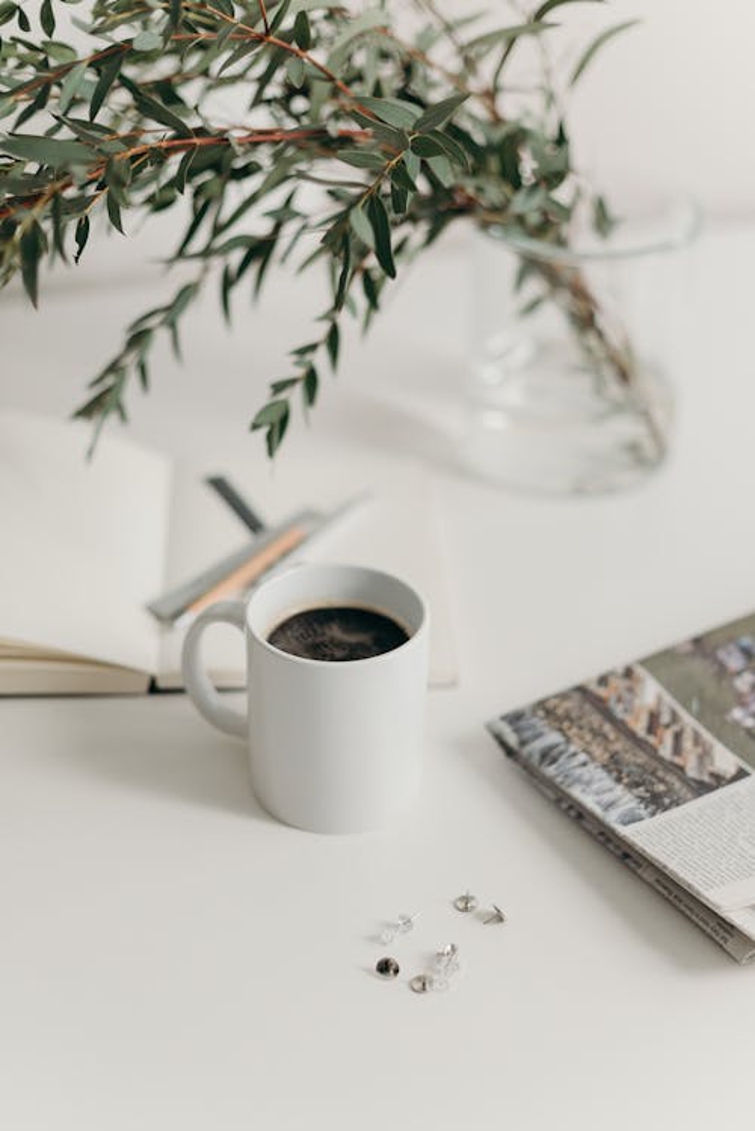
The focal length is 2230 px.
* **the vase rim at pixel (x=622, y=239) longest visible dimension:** 12 cm
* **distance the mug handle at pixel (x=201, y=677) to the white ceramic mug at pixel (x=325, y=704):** 9 cm
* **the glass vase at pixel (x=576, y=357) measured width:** 13 cm
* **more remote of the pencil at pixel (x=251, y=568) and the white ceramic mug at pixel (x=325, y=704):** the pencil
